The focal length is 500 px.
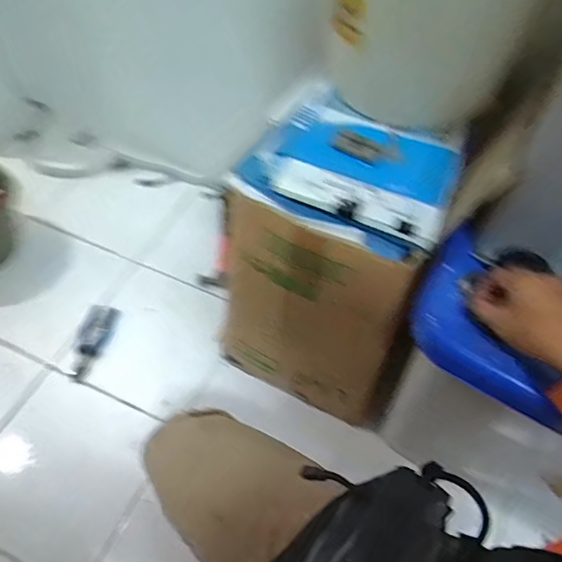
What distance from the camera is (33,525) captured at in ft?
2.76

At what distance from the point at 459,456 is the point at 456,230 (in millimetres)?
478

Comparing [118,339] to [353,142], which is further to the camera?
[118,339]

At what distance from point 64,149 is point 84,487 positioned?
0.91 meters

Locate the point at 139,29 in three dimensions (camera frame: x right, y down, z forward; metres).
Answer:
(-0.356, -0.631, 1.252)

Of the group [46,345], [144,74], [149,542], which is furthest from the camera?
[144,74]

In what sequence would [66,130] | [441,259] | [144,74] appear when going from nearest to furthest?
1. [441,259]
2. [144,74]
3. [66,130]

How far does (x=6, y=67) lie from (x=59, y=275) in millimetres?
622

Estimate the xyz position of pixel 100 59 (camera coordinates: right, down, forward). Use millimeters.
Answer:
(-479, -589, 1329)

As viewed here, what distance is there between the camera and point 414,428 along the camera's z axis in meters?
0.90

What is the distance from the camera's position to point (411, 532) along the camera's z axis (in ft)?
1.02

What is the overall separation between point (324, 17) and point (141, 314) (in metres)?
0.68

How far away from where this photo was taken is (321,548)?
317mm

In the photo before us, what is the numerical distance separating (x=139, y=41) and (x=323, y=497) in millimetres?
1150

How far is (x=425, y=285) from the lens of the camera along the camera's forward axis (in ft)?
2.03

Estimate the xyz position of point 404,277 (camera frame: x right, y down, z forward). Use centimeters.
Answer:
(15.1, -0.5, 61.3)

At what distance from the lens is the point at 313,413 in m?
0.97

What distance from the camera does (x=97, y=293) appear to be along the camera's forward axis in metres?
1.10

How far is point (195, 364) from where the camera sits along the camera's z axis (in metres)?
1.03

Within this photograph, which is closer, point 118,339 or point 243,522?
point 243,522

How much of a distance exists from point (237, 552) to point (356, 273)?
371mm

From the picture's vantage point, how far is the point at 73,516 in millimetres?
855

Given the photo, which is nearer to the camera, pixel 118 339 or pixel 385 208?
pixel 385 208
